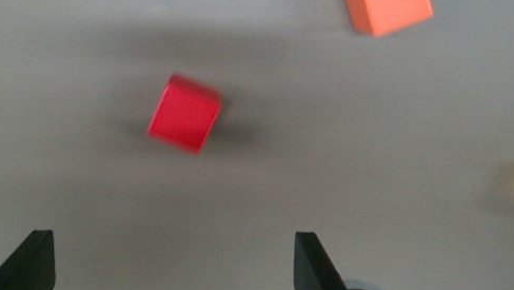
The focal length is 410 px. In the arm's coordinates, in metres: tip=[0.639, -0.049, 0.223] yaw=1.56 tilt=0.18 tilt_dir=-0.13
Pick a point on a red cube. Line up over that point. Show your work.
Red cube: pixel (190, 105)
Going straight down, the gripper lands at: (193, 103)
Error right in the picture ≈ -0.003 m
Error up in the picture ≈ -0.003 m
Picture right, in the arm's axes = (cos(yaw), sin(yaw)) = (cos(1.56), sin(1.56)) = (0.011, 1.000)
Picture up, in the arm's axes = (-sin(yaw), cos(yaw)) = (-1.000, 0.011)
Move = error right * picture right + error up * picture up = -0.003 * (0.011, 1.000) + (-0.003) * (-1.000, 0.011) = (0.003, -0.003) m
New position = tip + move = (0.639, -0.049) + (0.003, -0.003) = (0.642, -0.052) m
Distance to move = sqrt(0.003^2 + (-0.003)^2) = 0.004 m
Lined up already (within 0.02 m)? 0.004 < 0.02, so yes
